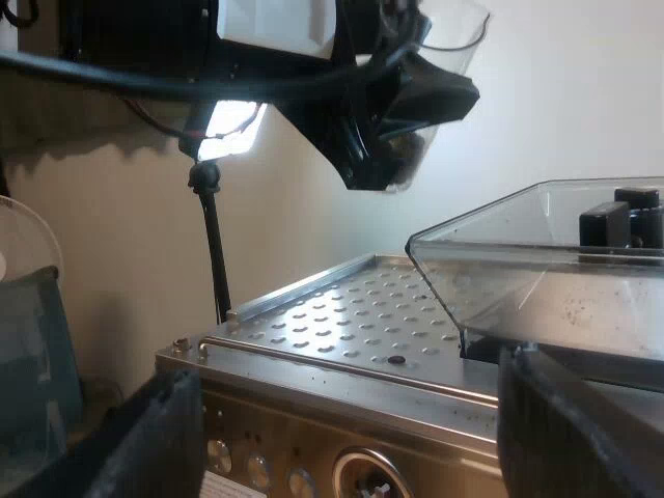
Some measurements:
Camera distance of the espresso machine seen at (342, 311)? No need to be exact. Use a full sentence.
The z-distance from the camera to the espresso machine seen at (342, 311) is 38 centimeters.

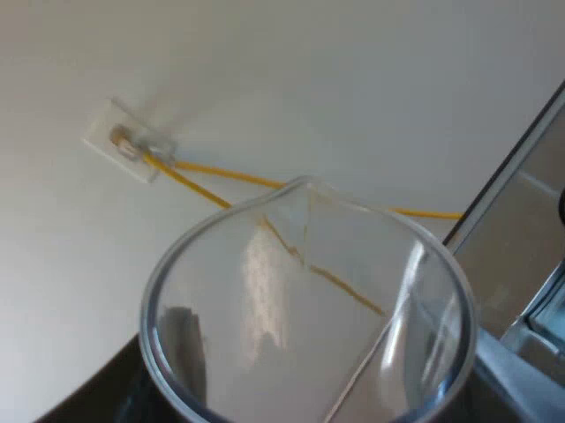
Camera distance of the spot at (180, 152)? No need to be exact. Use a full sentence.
The z-distance from the camera to the spot at (180, 152) is 88 centimeters.

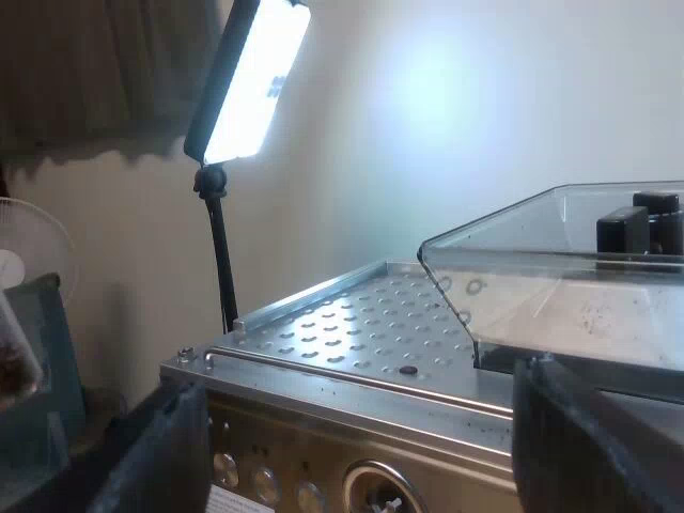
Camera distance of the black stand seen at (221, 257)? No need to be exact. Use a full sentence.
The z-distance from the camera to the black stand seen at (221, 257) is 110 centimeters.

